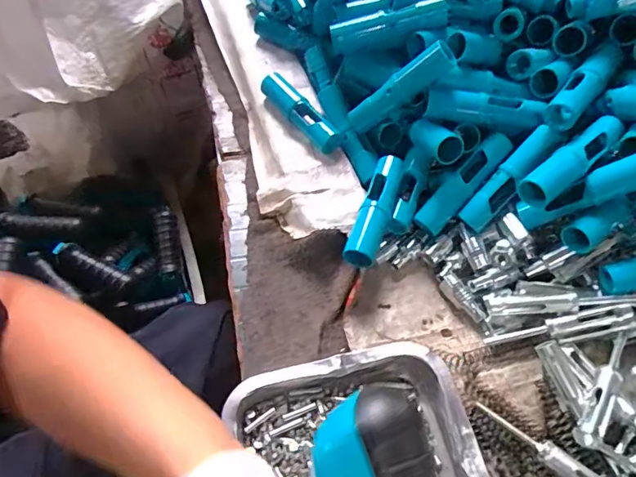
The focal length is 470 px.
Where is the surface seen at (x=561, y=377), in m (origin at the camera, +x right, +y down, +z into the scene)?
(0.202, 0.116, 0.393)

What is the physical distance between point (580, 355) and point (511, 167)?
188mm

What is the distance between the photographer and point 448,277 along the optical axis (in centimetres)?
46.9

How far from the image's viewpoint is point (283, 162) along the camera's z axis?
1.692 ft

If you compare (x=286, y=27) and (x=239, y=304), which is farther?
(x=286, y=27)

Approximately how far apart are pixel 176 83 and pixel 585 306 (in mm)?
700

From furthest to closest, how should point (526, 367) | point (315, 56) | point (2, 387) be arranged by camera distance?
point (315, 56) → point (526, 367) → point (2, 387)

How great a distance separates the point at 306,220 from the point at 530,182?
0.210 metres

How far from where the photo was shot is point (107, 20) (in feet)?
2.062

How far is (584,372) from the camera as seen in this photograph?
42.5 cm

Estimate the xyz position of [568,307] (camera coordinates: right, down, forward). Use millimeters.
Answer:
(228, 63, 432)

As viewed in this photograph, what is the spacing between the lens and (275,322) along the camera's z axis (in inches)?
17.58

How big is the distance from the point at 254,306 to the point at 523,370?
0.841 feet

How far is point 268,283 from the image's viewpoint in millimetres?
466

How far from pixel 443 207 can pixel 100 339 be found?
0.338m

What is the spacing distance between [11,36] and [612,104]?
70.5 centimetres

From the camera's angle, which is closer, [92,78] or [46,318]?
[46,318]

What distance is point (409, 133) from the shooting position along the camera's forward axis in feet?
1.658

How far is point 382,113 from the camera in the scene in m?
0.508

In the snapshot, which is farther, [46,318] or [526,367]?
[526,367]

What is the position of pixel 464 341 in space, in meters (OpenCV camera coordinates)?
(0.140, 0.098, 0.452)

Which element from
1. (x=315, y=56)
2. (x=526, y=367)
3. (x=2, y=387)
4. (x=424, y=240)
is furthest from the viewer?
(x=315, y=56)

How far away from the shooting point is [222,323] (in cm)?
57.1
